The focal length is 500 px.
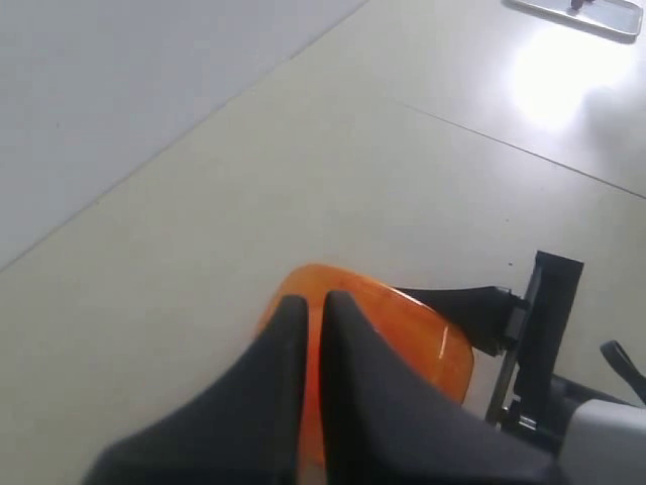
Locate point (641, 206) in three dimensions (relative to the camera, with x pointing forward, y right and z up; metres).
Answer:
(0.467, 0.298, 0.013)

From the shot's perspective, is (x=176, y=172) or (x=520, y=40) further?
(x=520, y=40)

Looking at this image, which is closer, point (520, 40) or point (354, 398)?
point (354, 398)

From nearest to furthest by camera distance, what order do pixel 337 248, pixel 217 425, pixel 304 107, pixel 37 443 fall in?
1. pixel 217 425
2. pixel 37 443
3. pixel 337 248
4. pixel 304 107

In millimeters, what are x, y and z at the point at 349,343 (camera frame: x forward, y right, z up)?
(90, 5, -22)

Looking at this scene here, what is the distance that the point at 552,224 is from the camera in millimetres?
448

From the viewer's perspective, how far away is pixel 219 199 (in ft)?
1.505

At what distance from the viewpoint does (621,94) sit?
593 millimetres

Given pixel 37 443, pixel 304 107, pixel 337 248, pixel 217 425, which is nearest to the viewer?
pixel 217 425

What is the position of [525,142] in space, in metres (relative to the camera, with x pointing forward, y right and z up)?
(0.523, 0.214, 0.081)

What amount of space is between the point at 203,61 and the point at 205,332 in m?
0.279

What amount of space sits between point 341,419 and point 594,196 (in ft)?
1.595

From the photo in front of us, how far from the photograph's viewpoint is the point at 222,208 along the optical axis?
1.482ft

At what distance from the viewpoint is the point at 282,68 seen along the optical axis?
0.601 metres

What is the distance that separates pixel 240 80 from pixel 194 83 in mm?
74

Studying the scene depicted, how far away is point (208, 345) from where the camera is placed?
0.366 m

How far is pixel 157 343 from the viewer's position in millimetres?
367

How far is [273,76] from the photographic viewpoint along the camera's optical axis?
0.589m

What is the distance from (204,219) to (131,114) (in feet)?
0.382

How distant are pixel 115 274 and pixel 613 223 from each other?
434 mm

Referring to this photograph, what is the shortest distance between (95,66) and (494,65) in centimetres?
46.1

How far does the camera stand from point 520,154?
51.2 cm

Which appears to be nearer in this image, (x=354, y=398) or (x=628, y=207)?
(x=354, y=398)
